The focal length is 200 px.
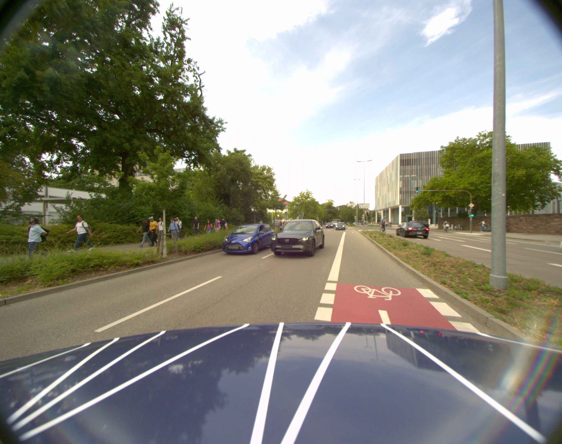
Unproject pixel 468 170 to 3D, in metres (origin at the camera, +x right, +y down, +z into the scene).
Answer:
(30.37, -8.70, 32.12)

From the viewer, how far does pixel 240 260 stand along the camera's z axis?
347 inches

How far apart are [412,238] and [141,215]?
857 inches

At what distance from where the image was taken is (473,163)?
100ft

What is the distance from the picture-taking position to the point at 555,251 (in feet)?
38.2

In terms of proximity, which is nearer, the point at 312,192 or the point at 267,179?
the point at 267,179

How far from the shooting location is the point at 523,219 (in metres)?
23.5

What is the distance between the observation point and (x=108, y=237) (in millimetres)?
11301

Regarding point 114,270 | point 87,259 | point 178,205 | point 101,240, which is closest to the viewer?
point 87,259

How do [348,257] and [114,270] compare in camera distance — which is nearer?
[114,270]

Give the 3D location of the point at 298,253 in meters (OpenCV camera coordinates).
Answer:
(0.71, 1.28, 8.52)

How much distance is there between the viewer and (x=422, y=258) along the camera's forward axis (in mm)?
7884

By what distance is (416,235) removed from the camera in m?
17.0

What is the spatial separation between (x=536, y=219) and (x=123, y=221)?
3985 cm

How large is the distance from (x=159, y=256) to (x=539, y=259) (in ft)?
54.3

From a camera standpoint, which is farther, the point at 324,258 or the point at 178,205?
the point at 178,205

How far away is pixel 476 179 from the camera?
2772 centimetres

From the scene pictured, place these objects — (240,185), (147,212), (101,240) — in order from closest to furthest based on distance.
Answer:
(101,240), (147,212), (240,185)

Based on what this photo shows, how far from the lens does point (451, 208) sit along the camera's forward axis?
101 ft

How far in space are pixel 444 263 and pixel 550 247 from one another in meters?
13.8

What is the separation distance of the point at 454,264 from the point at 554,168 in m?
36.8

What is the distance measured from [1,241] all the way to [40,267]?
18.2 ft

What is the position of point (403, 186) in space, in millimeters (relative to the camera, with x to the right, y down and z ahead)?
(47138, -14504, 76892)
